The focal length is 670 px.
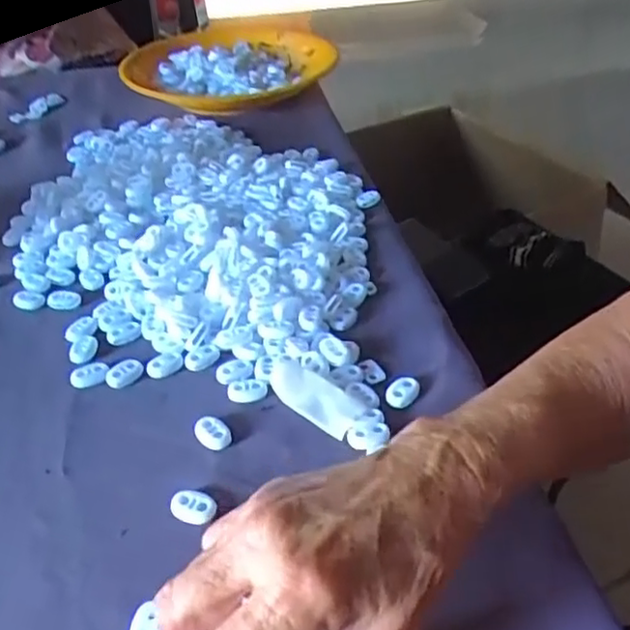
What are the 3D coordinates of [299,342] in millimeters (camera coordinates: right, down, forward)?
(-10, 17, 419)

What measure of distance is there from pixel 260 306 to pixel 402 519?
220 mm

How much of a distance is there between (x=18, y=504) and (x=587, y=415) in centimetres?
27.2

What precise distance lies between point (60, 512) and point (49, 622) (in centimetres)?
5.7

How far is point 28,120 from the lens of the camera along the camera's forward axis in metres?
0.710

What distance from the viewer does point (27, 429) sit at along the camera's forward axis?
0.375 metres

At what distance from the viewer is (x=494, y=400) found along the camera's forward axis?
283 mm

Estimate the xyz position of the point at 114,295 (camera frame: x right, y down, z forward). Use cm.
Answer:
(-13.7, -1.4, 45.8)

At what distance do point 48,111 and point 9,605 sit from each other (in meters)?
0.574

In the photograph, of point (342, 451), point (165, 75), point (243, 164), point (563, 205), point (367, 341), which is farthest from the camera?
point (563, 205)

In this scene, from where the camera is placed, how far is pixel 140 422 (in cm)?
37.1

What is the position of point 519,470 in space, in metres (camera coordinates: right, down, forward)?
(0.079, 0.060, 0.259)

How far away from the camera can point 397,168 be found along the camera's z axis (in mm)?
1308

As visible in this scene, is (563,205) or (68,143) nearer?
(68,143)

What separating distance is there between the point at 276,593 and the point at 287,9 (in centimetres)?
222.5

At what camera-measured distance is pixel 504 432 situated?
261mm

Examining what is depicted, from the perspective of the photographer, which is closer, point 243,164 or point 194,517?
point 194,517

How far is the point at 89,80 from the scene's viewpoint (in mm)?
786

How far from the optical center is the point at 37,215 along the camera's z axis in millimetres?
533

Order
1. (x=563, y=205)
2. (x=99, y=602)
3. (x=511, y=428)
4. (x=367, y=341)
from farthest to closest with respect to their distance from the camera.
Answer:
1. (x=563, y=205)
2. (x=367, y=341)
3. (x=99, y=602)
4. (x=511, y=428)

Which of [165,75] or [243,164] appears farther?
[165,75]

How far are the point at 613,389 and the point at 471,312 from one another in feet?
1.322

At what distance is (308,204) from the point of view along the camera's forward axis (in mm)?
537
